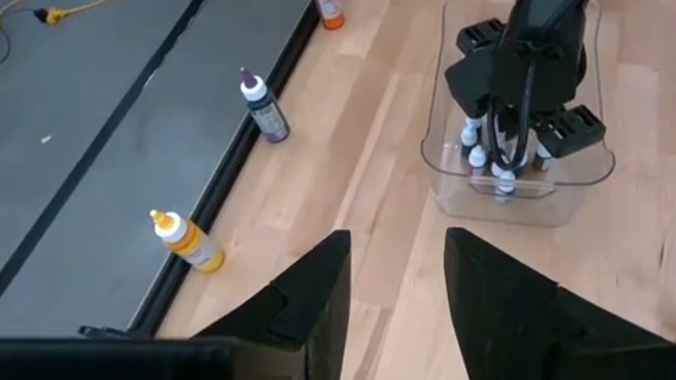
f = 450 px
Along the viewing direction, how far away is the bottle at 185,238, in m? Approximately 0.448 metres.
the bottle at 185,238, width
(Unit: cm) 3.5 centimetres
